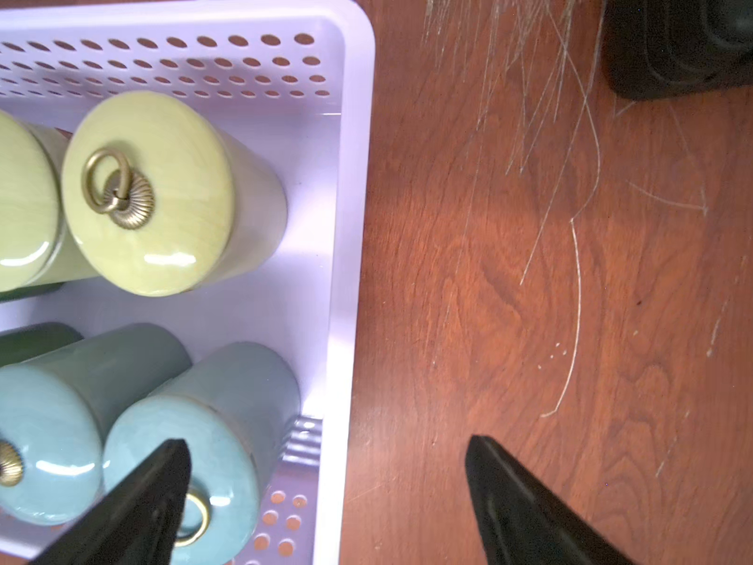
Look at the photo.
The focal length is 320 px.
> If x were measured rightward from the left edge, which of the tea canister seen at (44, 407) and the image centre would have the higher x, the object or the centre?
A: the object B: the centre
B
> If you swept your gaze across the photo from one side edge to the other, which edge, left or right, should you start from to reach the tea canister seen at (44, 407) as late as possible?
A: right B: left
A
